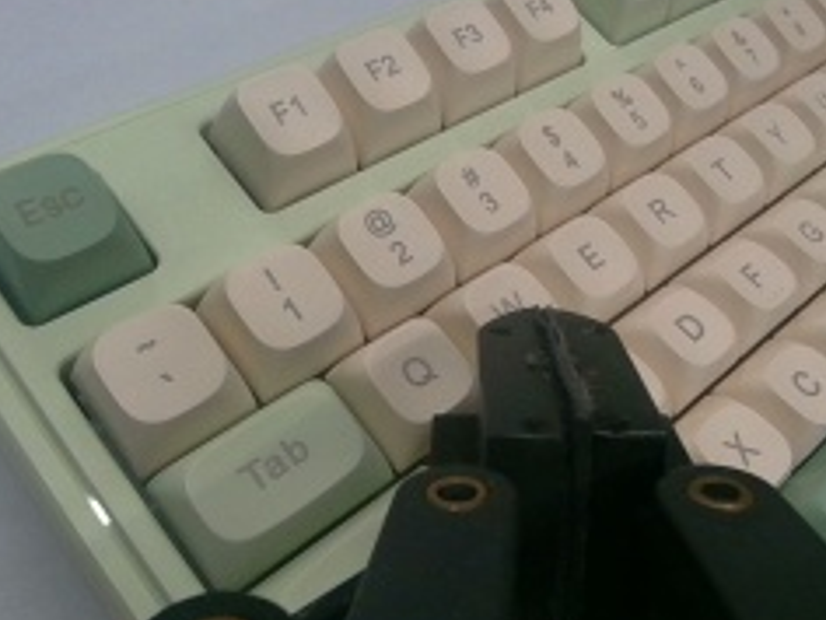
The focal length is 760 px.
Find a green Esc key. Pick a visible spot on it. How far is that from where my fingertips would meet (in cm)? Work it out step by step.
Where the fingertips would meet: pixel (529, 378), depth ≈ 11.2 cm
Green Esc key: pixel (50, 232), depth ≈ 9.9 cm
Forward = object depth - fingertip depth = 9.9 - 11.2 = -1.3 cm
Right of the fingertips ≈ -6.4 cm
Down from the fingertips ≈ -1.9 cm
Total distance = √(forward² + right² + down²) = √((-1.3)² + (-6.4)² + (-1.9)²) = 6.8 cm
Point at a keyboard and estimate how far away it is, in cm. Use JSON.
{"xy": [824, 162], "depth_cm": 15.7}
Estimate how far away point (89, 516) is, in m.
0.094
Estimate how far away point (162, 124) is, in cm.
12.2
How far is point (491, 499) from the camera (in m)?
0.071
